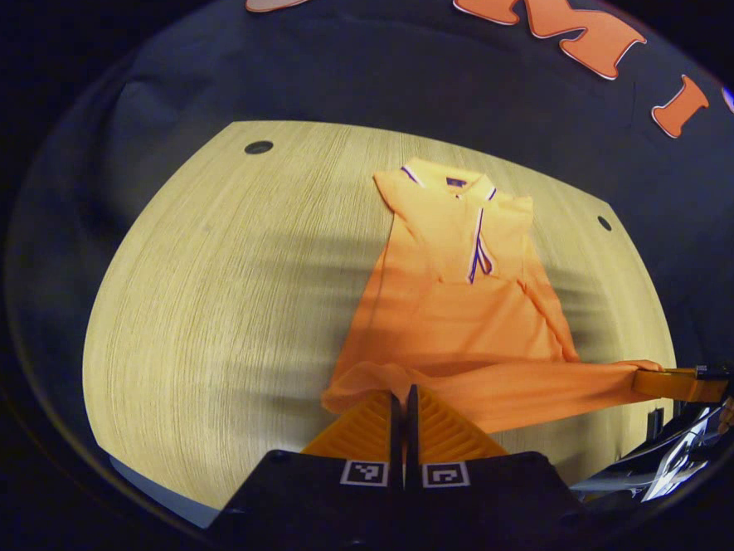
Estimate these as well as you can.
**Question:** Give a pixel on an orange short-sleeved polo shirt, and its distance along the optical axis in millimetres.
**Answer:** (459, 308), 302 mm

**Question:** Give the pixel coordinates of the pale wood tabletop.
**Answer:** (223, 308)

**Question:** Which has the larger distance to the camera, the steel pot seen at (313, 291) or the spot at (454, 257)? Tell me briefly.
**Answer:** I don't see the steel pot anywhere in the frame.

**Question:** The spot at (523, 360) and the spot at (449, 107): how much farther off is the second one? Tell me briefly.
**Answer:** 168 mm farther.

